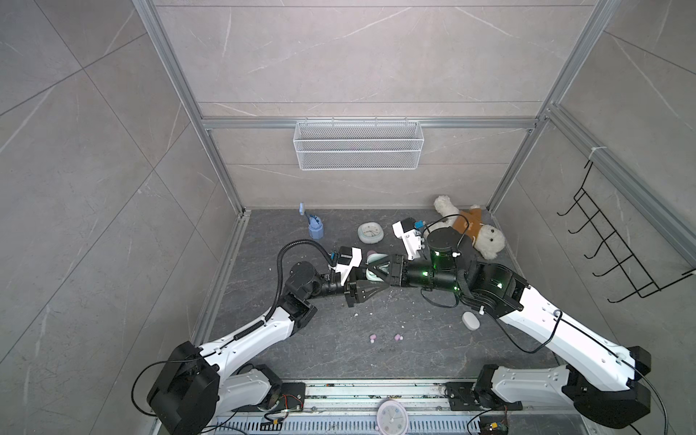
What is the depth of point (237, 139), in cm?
100.0
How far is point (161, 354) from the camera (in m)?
0.773
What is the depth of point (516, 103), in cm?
91.1
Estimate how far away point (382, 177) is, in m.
1.145
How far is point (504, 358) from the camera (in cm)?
82.6
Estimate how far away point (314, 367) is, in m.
0.807
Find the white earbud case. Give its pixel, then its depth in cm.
(469, 321), 86.4 cm
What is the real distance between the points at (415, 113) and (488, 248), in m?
0.585
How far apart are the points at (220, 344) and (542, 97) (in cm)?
116.3
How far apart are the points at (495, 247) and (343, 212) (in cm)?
64.4
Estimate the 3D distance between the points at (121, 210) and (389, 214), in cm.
92.1
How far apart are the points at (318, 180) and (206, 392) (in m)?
0.900
